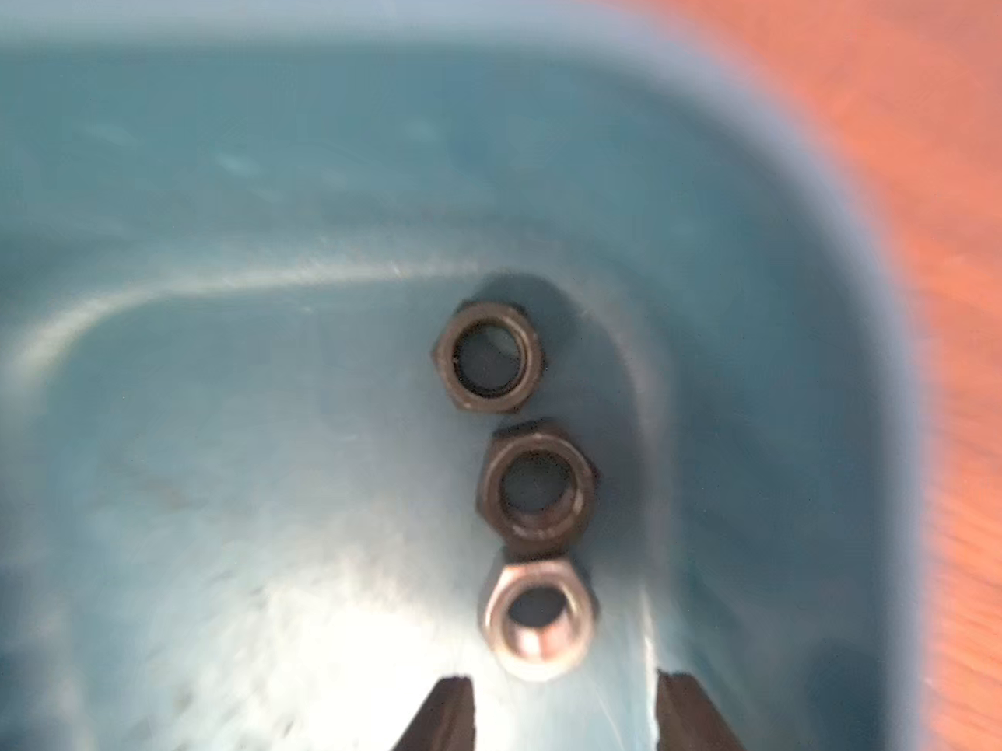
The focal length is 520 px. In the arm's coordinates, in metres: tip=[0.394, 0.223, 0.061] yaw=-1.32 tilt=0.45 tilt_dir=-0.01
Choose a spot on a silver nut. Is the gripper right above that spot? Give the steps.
Silver nut: pixel (540, 620)
Going straight down, the gripper lands at: (554, 647)
Error right in the image ≈ -0.002 m
Error up in the image ≈ 0.004 m
Image right, in the arm's axes = (cos(yaw), sin(yaw)) = (cos(-1.32), sin(-1.32)) = (0.248, -0.969)
Image up, in the arm's axes = (-sin(yaw), cos(yaw)) = (0.969, 0.248)
Move = error right · image right + error up · image up = -0.002 · (0.248, -0.969) + 0.004 · (0.969, 0.248) = (0.003, 0.003) m
Goal = tip + move = (0.394, 0.223) + (0.003, 0.003) = (0.397, 0.226) m
Length of the move = √(0.003² + 0.003²) = 0.004 m
Lined up (within 0.02 m)? 0.004 < 0.02, so yes
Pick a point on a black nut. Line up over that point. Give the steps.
Black nut: pixel (488, 358)
Going straight down, the gripper lands at: (554, 647)
Error right in the image ≈ -0.015 m
Error up in the image ≈ 0.062 m
Image right, in the arm's axes = (cos(yaw), sin(yaw)) = (cos(-1.32), sin(-1.32)) = (0.248, -0.969)
Image up, in the arm's axes = (-sin(yaw), cos(yaw)) = (0.969, 0.248)
Move = error right · image right + error up · image up = -0.015 · (0.248, -0.969) + 0.062 · (0.969, 0.248) = (0.056, 0.030) m
Goal = tip + move = (0.394, 0.223) + (0.056, 0.030) = (0.450, 0.253) m
Length of the move = √(0.056² + 0.030²) = 0.064 m
Lined up before moving (within 0.02 m)? 0.064 ≥ 0.02, so no
